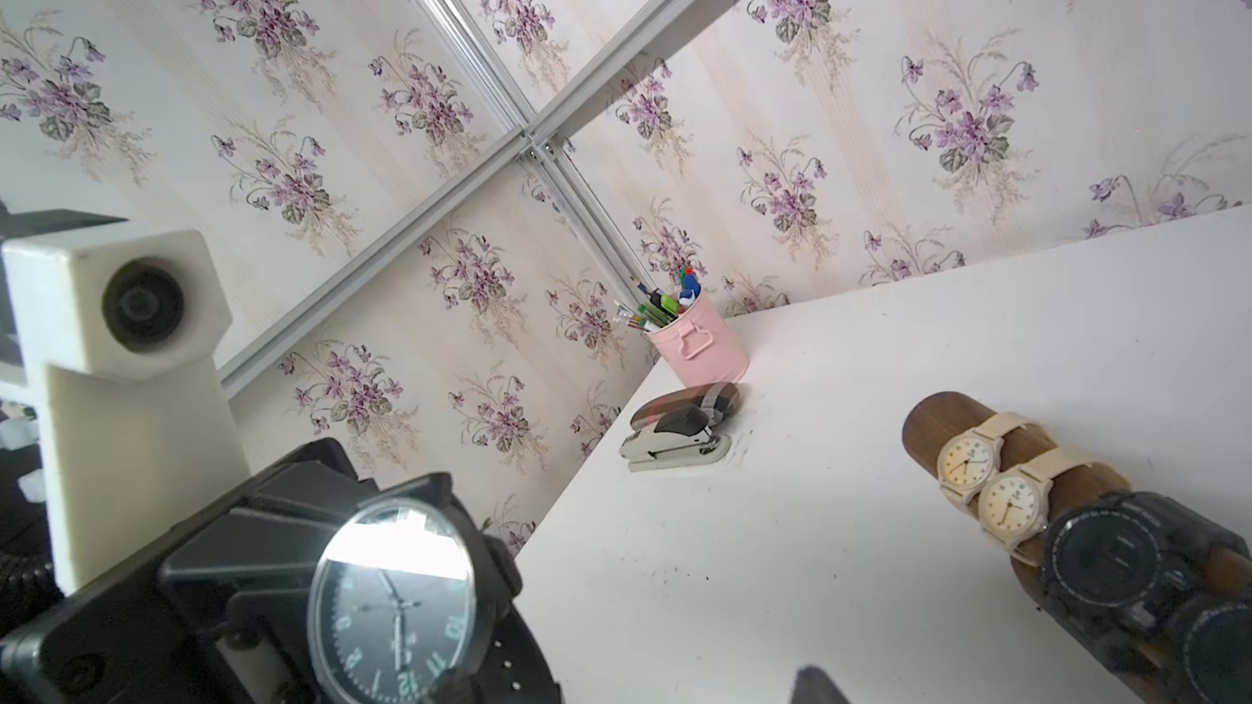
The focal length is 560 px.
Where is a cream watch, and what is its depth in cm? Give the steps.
Location: (971, 458)
Edge pixels: (947, 498), (997, 413)
Apparent span = √((997 − 947)² + (498 − 413)²) = 99 px
Physical span ≈ 5.4 cm
Distance = focal length × physical span / apparent span = 560 × 5.4 / 99 = 30.5 cm
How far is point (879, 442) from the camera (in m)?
0.49
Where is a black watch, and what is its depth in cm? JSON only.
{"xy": [1125, 547], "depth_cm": 22.7}
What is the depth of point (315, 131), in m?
0.70
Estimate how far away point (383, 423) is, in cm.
73.4
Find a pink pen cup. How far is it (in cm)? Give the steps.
Location: (701, 348)
Edge pixels: (673, 371), (730, 329)
Apparent span = √((730 − 673)² + (371 − 329)²) = 71 px
Physical span ≈ 8.5 cm
Distance = focal length × physical span / apparent span = 560 × 8.5 / 71 = 67.0 cm
